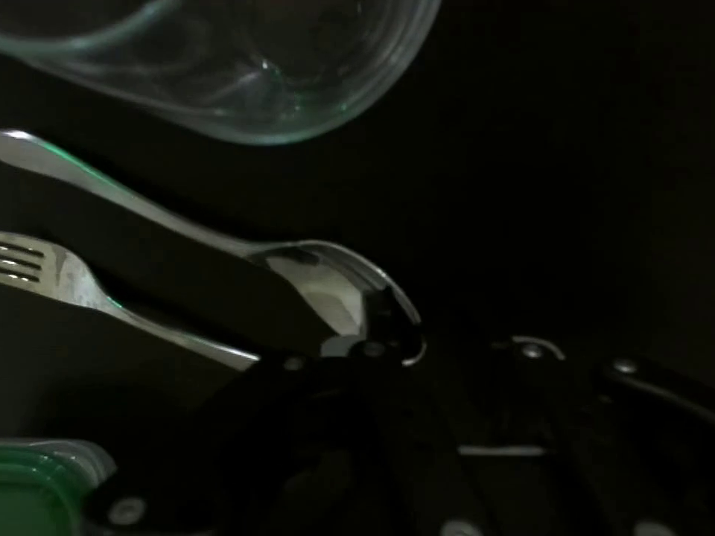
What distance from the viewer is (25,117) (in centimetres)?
19.5

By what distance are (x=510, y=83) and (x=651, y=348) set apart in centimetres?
8.7

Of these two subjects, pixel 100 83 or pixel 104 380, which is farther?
pixel 104 380

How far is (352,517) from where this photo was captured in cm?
8.3

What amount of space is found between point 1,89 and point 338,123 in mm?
130

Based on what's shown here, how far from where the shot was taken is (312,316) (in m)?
0.184

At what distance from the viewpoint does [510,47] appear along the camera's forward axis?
0.513 ft

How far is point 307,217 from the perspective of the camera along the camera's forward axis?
177mm

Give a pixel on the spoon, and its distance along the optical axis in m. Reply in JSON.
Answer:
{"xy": [191, 230], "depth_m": 0.188}

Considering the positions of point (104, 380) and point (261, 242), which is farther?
point (104, 380)

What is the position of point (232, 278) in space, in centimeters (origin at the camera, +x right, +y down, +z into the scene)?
(-4.4, 0.4, 18.9)

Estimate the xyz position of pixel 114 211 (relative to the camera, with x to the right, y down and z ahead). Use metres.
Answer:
(-0.089, -0.021, 0.195)

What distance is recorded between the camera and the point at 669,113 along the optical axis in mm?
152

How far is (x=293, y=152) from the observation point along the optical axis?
0.568ft

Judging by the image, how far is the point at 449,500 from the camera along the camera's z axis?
7.5cm

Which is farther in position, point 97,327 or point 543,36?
point 97,327

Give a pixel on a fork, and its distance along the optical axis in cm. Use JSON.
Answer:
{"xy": [83, 288], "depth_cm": 20.1}

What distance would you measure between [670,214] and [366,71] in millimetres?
95

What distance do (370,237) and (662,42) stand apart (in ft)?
0.307
